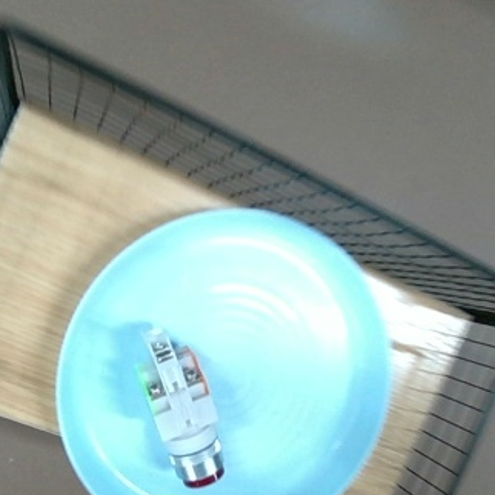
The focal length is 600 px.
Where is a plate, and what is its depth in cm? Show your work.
Location: (249, 288)
Edge pixels: (57, 380), (389, 380)
Span in the image = 389 − 57 = 332 px
Physical span ≈ 17.9 cm
Depth = focal length × physical span ÷ span in the image = 600 × 17.9 ÷ 332 = 32.3 cm
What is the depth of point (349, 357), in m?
0.34
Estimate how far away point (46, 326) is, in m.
0.30
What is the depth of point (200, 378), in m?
0.29
